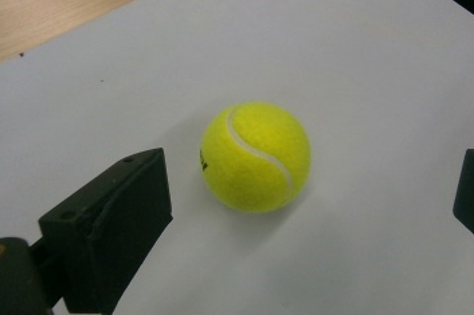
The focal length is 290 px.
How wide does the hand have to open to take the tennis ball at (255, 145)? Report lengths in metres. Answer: Something like 0.060 metres.
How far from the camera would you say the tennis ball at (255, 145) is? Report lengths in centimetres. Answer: The depth is 14.8 centimetres.
